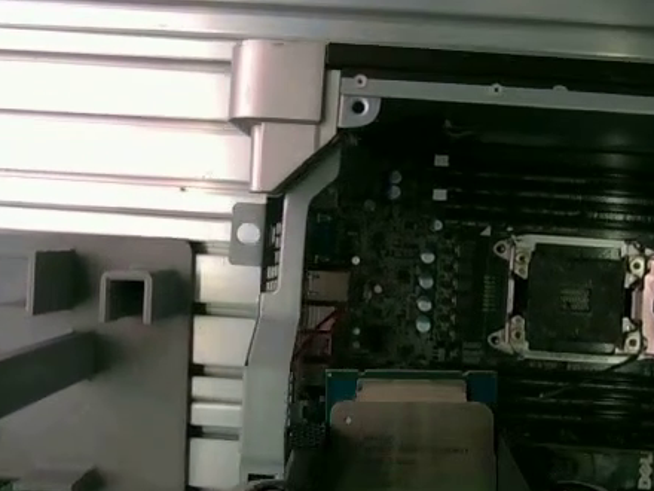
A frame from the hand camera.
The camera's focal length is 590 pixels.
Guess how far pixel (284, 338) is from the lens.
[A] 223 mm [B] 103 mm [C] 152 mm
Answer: [A]
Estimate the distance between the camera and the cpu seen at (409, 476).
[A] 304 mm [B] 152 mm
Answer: [B]
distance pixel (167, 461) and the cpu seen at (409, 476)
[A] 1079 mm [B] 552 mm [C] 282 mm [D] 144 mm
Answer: [C]
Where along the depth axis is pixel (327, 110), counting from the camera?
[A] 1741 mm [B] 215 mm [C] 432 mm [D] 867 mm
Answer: [B]
